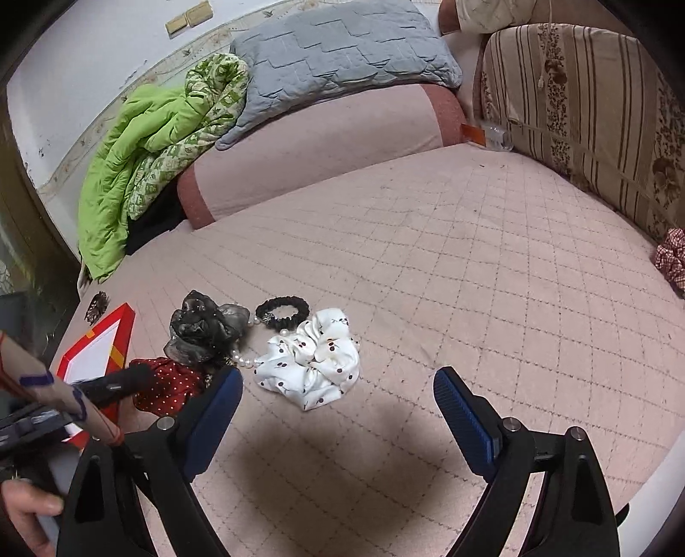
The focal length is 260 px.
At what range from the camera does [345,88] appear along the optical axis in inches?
19.29

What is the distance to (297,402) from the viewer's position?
7.01 inches

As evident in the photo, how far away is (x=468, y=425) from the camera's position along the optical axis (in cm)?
7.5

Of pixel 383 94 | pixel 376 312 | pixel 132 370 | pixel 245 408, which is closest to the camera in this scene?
pixel 132 370

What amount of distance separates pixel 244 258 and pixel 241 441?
0.288 metres

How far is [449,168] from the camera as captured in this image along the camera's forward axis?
43.3cm

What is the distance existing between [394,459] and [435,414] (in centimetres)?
4.2

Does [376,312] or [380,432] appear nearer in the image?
[380,432]

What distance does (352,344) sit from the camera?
190mm

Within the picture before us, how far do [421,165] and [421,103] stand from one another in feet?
0.679

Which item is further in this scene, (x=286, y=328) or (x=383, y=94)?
(x=383, y=94)

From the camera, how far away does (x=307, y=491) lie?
0.474ft

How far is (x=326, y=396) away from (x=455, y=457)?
10.7cm

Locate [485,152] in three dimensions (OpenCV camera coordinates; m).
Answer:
(0.328, -0.318, 0.453)

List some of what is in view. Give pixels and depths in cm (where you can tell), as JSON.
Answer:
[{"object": "dark hair clip", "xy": [96, 306]}, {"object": "striped cushion", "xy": [577, 116]}, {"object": "plaid scrunchie", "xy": [671, 256]}, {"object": "red dotted scrunchie", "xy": [170, 384], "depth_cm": 18.2}, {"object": "green quilt", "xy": [141, 158], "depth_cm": 55.8}, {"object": "pearl strand", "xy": [243, 361]}]

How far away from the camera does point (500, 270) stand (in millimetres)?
232

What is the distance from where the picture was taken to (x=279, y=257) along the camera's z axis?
1.207ft

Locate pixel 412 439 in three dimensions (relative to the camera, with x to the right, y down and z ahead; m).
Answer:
(0.051, 0.098, 0.155)
